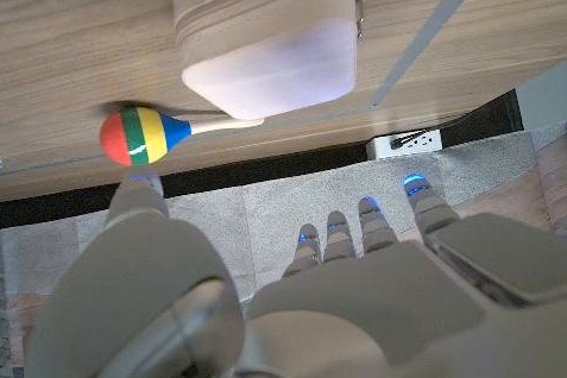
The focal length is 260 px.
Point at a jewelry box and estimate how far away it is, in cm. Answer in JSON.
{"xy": [269, 38], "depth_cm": 12.8}
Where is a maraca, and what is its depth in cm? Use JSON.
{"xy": [150, 136], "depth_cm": 26.9}
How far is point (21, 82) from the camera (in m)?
0.215
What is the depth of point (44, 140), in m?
0.347
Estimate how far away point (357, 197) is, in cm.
58.9
